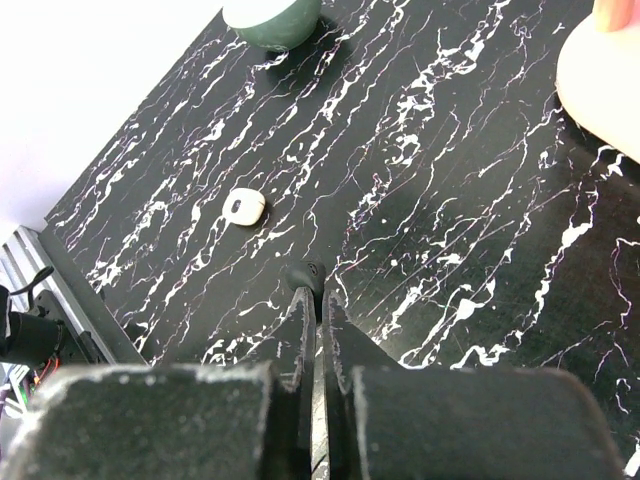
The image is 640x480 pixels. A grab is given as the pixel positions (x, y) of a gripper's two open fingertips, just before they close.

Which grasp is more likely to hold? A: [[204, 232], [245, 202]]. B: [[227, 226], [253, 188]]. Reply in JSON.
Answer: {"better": "B", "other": "finger_hits_object"}

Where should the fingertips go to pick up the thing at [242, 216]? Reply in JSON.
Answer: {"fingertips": [[229, 231], [266, 188]]}

